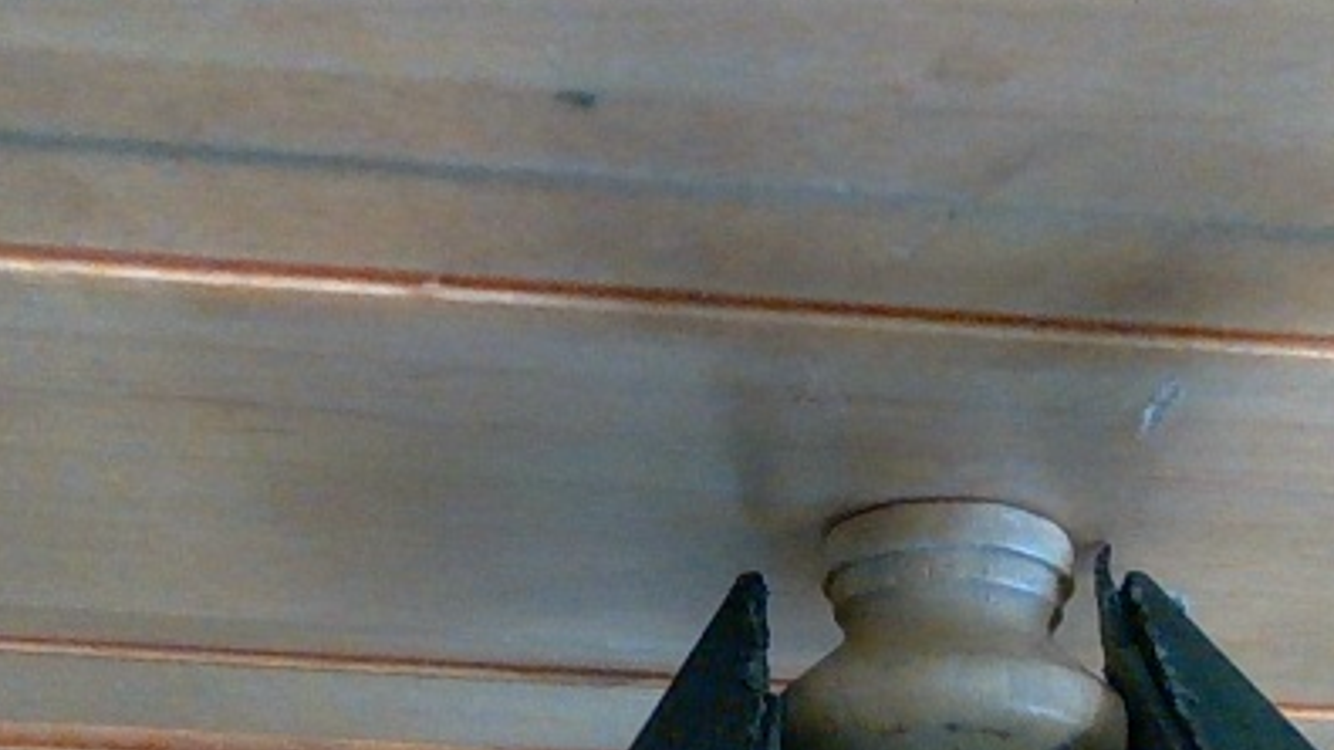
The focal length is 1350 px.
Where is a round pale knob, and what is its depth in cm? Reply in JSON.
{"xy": [950, 724], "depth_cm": 8.3}
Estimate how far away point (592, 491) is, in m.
0.088
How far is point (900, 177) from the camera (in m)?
0.060
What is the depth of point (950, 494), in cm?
8.8
